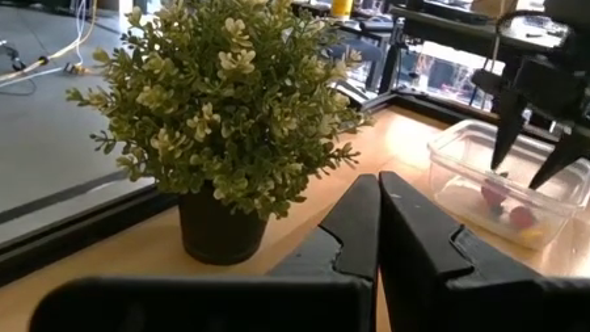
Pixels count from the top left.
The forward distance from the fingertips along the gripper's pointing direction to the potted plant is 137 mm.
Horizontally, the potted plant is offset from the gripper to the left.
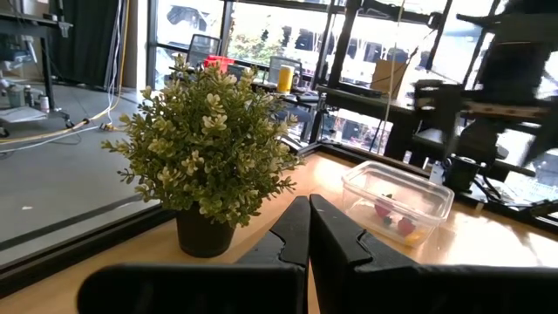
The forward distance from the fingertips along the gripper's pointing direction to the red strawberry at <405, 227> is 273 mm.
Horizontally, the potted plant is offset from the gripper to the left.
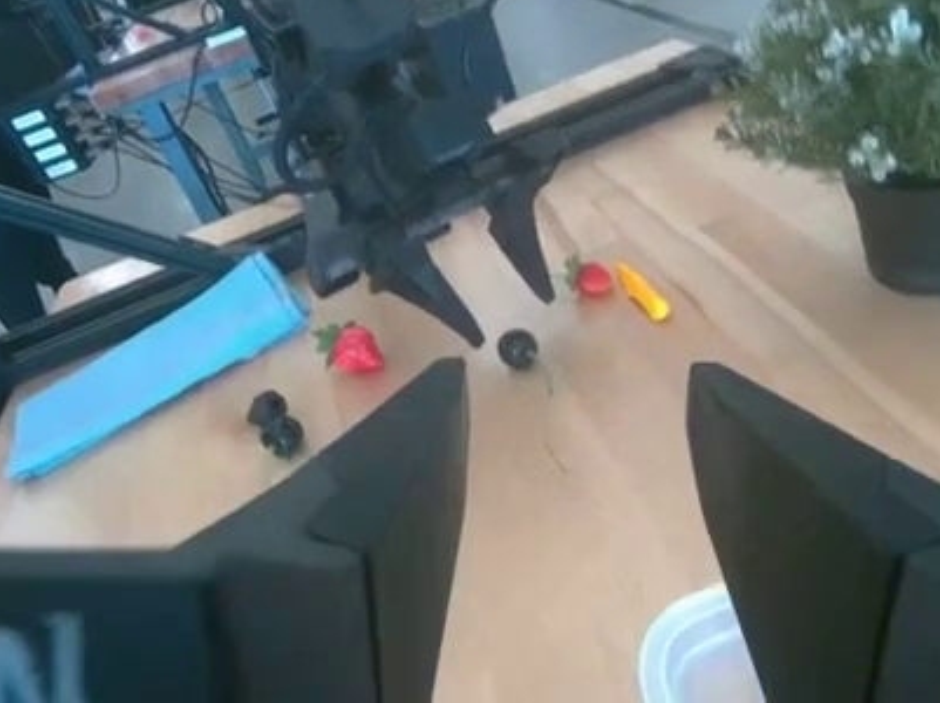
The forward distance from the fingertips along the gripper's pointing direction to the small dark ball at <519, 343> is 332 mm.
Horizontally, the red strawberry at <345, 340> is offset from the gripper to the left.
